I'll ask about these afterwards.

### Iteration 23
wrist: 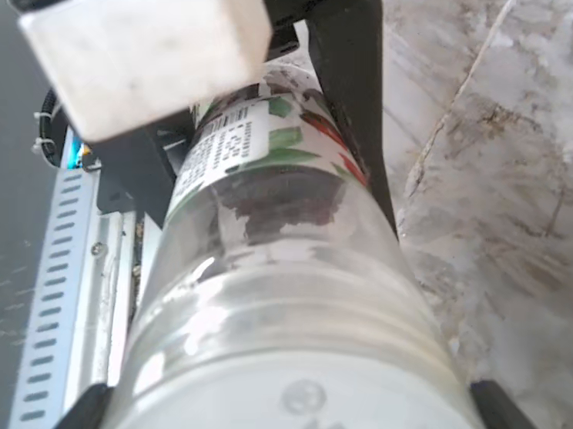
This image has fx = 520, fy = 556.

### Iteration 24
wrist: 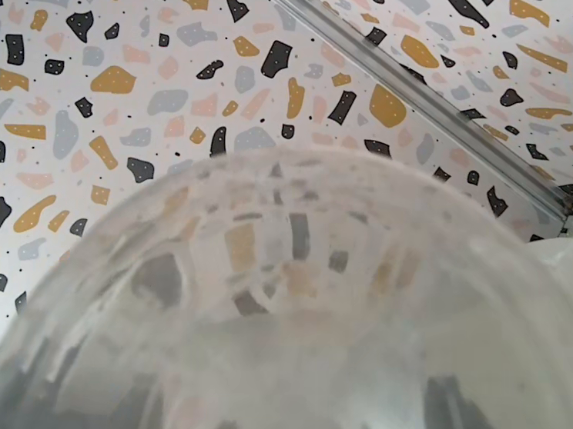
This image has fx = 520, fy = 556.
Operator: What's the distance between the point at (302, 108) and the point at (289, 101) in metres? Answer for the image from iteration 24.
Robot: About 0.022 m.
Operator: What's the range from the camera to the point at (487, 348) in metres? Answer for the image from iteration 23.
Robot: About 0.330 m.
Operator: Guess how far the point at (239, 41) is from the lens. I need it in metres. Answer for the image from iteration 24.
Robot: About 0.761 m.
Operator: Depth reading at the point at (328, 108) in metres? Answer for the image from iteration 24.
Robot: About 0.787 m.
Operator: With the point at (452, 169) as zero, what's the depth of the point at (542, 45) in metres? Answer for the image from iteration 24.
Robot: About -0.285 m.
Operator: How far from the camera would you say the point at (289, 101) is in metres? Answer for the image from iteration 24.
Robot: About 0.779 m.
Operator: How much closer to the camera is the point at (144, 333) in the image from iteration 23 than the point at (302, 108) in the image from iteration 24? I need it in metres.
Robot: 0.695 m.
